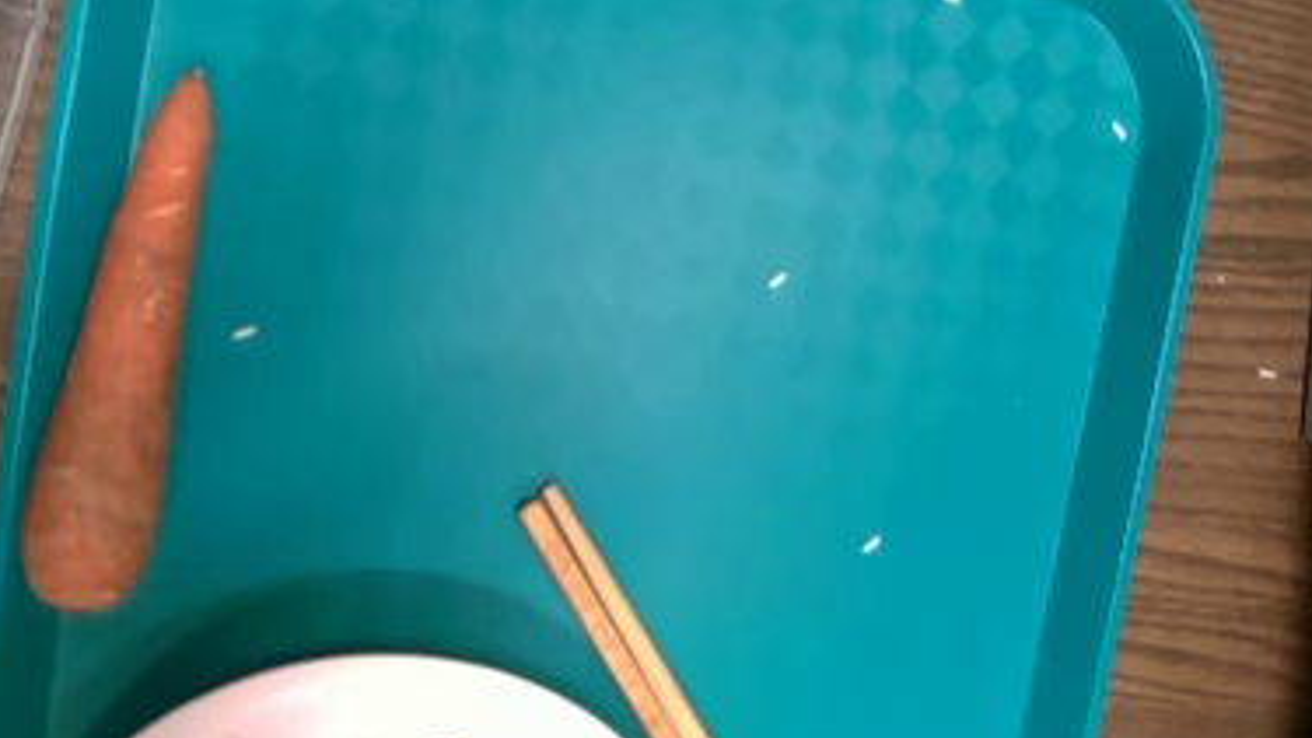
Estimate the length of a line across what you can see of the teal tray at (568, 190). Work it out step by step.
Physical size ≈ 29.9 cm
Opposite edges: (13, 371), (1135, 536)
Size in the image = √((1135 − 13)² + (536 − 371)²) = 1134 px
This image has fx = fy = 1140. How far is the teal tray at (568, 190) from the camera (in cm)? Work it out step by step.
Distance from the camera = focal length × physical size / size in the image = 1140 × 29.9 / 1134 = 30.1 cm
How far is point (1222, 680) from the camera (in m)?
0.357
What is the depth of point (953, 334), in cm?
32.3
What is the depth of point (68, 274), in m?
0.268
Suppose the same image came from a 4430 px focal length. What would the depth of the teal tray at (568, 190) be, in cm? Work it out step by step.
Distance from the camera = focal length × physical size / size in the image = 4430 × 29.9 / 1134 = 116.8 cm
